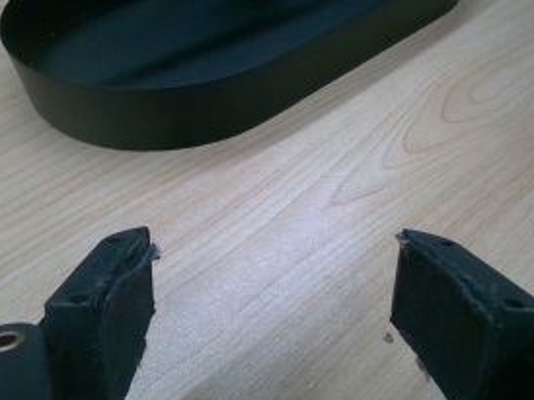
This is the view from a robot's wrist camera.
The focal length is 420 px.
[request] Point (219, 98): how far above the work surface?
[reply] 2.1 cm.
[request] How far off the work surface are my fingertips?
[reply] 3.0 cm.
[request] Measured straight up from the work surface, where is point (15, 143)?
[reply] 0.0 cm.
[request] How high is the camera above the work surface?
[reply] 12.5 cm.
